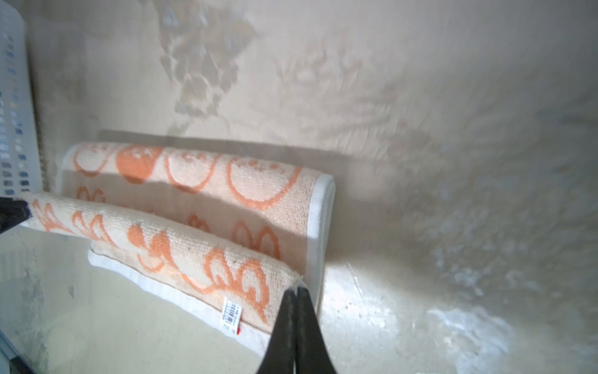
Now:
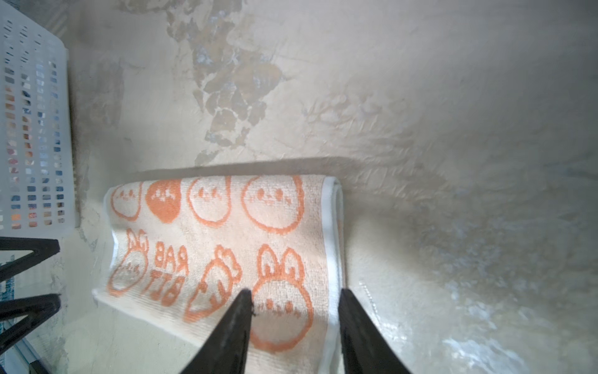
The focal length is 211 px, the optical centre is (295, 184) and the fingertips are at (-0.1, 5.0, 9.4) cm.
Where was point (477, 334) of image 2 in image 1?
[463, 302]
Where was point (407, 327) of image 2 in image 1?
[391, 299]
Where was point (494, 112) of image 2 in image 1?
[483, 58]
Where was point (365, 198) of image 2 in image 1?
[345, 164]
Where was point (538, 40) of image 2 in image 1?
out of view
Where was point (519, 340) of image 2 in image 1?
[507, 306]
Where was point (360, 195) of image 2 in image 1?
[340, 161]
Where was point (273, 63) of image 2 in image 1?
[244, 20]
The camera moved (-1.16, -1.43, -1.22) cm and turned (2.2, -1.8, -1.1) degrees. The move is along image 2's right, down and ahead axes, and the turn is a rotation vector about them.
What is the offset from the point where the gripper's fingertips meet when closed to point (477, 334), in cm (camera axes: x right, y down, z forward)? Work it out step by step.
Same point in image 1: (463, 302)
Lens distortion: small, but non-square pixels can throw off triangulation
Estimated depth ≈ 11.1 cm
Right of the camera ≈ 9.6 cm
Down from the camera ≈ 7.4 cm
From the fingertips = (right, down, depth) − fingertips = (9.6, 7.4, 11.1) − (-0.1, 5.0, 9.4) = (9.7, 2.4, 1.7) cm
Between the fingers? no
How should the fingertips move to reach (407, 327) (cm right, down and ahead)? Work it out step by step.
Same point in image 1: (391, 299)
Lens distortion: small, but non-square pixels can throw off triangulation
Estimated depth ≈ 12.6 cm
Right of the camera ≈ 6.7 cm
Down from the camera ≈ 8.0 cm
From the fingertips = (right, down, depth) − fingertips = (6.7, 8.0, 12.6) − (-0.1, 5.0, 9.4) = (6.8, 3.0, 3.2) cm
Between the fingers? no
